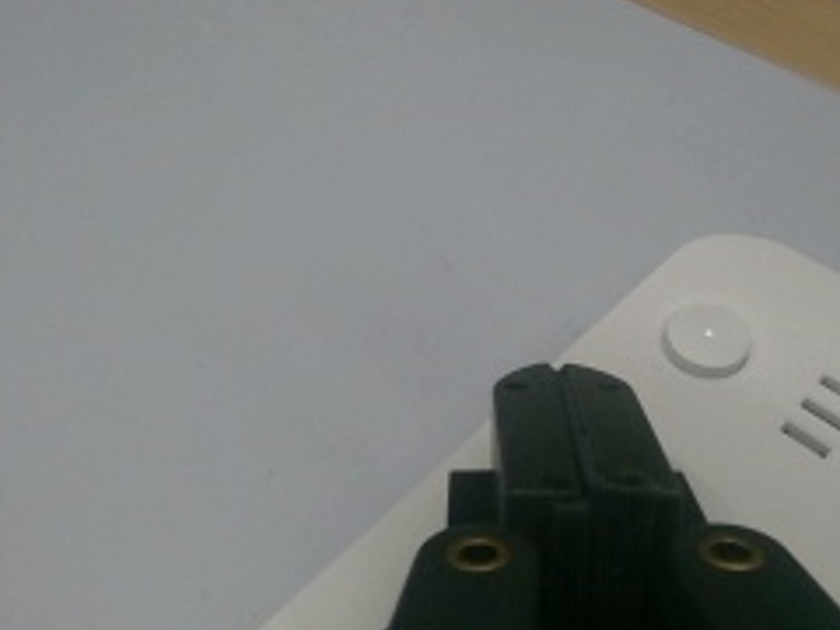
Question: Work out how far the round white button is from the camera's viewpoint. (Unit: cm)
Answer: Approx. 12.9 centimeters.

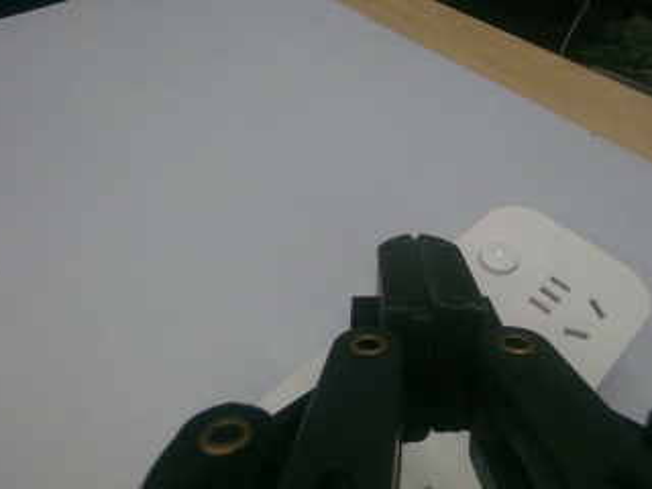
Question: Work out how far the round white button is from the camera's viewpoint. (Unit: cm)
Answer: Approx. 16.4 centimeters.

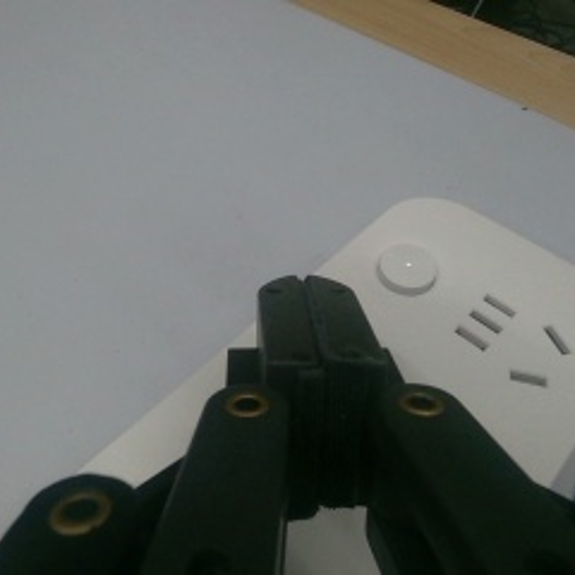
Question: Work out how far the power strip is from the camera's viewpoint. (Unit: cm)
Answer: Approx. 12.1 centimeters.

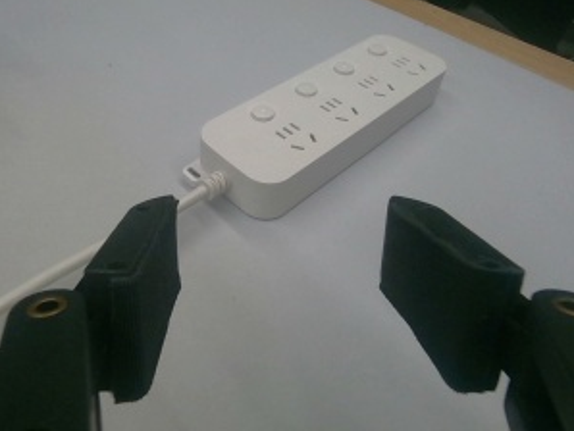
Question: Work out how far the power strip is from the camera's viewpoint. (Unit: cm)
Answer: Approx. 25.2 centimeters.

